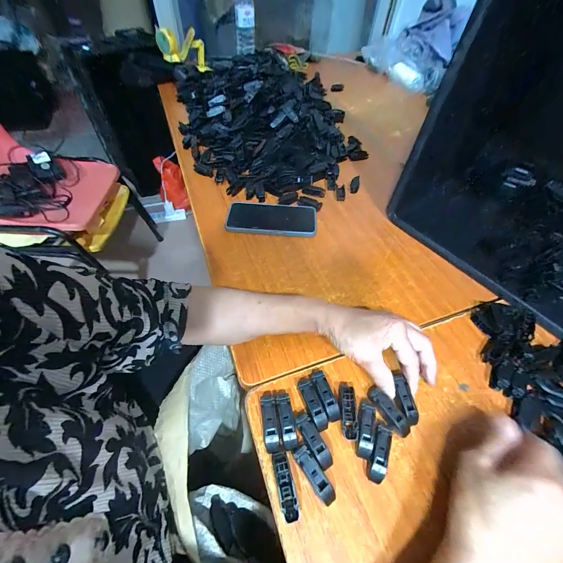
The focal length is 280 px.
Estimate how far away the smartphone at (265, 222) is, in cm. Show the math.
Opposite edges: (226, 217), (316, 223)
Physical span across the line of sight ≈ 16.8 cm
Span in the image = √((316 - 226)² + (223 - 217)²) = 90 px
Depth = focal length · physical span / span in the image = 280 · 16.8 / 90 = 52.3 cm
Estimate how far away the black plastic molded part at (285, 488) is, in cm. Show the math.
Opposite edges: (278, 452), (292, 522)
Physical span across the line of sight ≈ 7.1 cm
Span in the image = √((292 - 278)² + (522 - 452)²) = 71 px
Depth = focal length · physical span / span in the image = 280 · 7.1 / 71 = 28.0 cm
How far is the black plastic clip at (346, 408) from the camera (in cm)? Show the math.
Opposite edges: (345, 383), (351, 440)
Physical span across the line of sight ≈ 6.6 cm
Span in the image = √((351 - 345)² + (440 - 383)²) = 57 px
Depth = focal length · physical span / span in the image = 280 · 6.6 / 57 = 32.4 cm
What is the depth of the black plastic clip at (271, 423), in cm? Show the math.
Opposite edges: (265, 394), (274, 453)
Physical span across the line of sight ≈ 6.6 cm
Span in the image = √((274 - 265)² + (453 - 394)²) = 60 px
Depth = focal length · physical span / span in the image = 280 · 6.6 / 60 = 30.8 cm
